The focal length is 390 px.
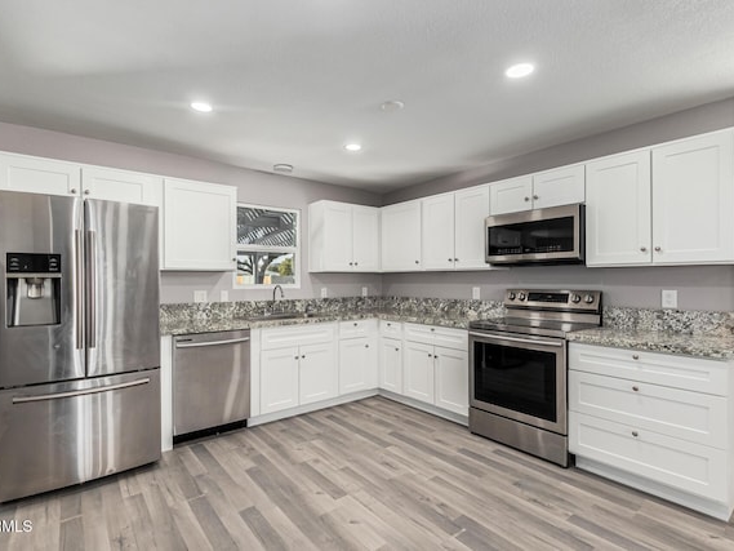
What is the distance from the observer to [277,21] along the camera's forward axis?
5.93 ft

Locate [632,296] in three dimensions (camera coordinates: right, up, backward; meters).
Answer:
(2.02, -0.16, -3.07)

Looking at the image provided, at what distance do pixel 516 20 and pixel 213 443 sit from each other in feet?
11.5

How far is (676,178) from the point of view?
2645 millimetres

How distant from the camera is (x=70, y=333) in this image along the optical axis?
2.42 metres

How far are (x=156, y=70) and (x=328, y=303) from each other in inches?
122

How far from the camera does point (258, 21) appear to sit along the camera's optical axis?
1.81 m

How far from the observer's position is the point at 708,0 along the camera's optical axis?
69.1 inches

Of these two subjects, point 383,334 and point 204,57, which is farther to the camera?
point 383,334

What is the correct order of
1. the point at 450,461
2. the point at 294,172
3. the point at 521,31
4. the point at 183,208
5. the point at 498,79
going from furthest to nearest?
the point at 294,172 → the point at 183,208 → the point at 450,461 → the point at 498,79 → the point at 521,31

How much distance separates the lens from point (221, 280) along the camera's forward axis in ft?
13.0

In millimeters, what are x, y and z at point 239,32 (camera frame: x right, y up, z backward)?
(-625, 1182, -1893)

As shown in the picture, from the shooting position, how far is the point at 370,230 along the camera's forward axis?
4.88 meters

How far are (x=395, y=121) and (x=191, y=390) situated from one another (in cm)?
268

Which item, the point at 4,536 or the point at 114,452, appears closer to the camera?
the point at 4,536

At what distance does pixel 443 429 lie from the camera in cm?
352

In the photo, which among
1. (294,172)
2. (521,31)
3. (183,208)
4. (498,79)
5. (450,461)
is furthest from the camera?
(294,172)

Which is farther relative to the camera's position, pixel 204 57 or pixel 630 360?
pixel 630 360

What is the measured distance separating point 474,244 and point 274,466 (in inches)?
103

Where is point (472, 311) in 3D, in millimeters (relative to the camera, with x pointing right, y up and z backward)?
(1121, -386, -4231)

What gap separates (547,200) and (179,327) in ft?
10.8

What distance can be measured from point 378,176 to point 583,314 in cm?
256

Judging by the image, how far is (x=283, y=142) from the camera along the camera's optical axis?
11.2 ft
